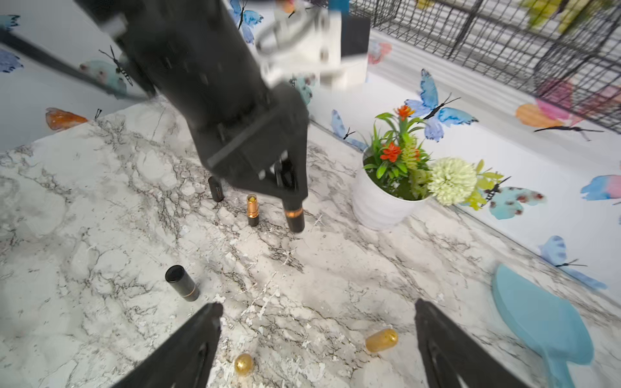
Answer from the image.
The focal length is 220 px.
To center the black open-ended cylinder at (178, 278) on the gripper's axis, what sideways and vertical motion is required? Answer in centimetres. 15.1 cm left, then 10.0 cm down
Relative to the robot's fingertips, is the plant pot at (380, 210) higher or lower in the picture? higher
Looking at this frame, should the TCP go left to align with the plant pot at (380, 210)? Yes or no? no
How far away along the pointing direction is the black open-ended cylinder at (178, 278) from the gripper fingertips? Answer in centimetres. 11.3 cm
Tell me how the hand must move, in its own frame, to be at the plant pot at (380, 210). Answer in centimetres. 10.9 cm right, then 9.6 cm down, then 24.4 cm forward
